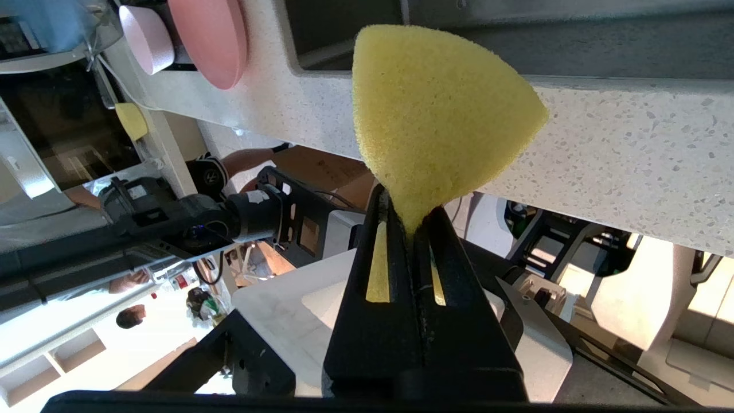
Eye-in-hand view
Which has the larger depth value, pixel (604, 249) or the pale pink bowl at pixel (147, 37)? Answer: Pixel (604, 249) is farther.
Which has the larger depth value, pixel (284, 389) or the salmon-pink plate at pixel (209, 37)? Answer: The salmon-pink plate at pixel (209, 37) is farther.
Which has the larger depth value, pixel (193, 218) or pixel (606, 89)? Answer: Pixel (193, 218) is farther.
